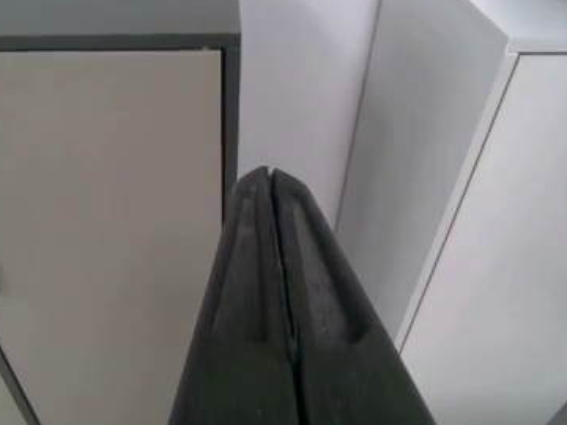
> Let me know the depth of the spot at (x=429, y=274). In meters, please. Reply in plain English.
0.498 m from the camera.
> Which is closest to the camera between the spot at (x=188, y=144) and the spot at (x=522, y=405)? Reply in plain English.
The spot at (x=188, y=144) is closer to the camera.
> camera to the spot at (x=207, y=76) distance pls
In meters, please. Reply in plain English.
Close to 0.330 m.
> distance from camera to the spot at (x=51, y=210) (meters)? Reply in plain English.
0.384 m, roughly.
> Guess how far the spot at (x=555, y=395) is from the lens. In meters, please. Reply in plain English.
That's 0.681 m.
